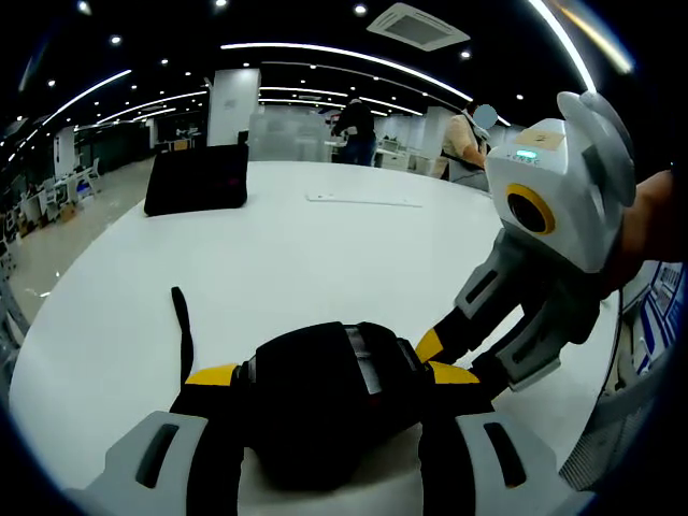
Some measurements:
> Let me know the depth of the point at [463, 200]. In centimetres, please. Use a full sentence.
The image puts the point at [463, 200] at a depth of 83.8 cm.
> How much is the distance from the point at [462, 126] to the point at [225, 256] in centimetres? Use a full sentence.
The straight-line distance between the point at [462, 126] and the point at [225, 256] is 161.3 cm.
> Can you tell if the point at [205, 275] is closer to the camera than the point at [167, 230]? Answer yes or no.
Yes.
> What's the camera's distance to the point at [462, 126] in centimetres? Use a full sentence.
Looking through the camera, the point at [462, 126] is about 117.3 cm away.
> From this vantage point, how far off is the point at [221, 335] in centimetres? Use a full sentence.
As far as I can tell, the point at [221, 335] is 17.1 cm from the camera.
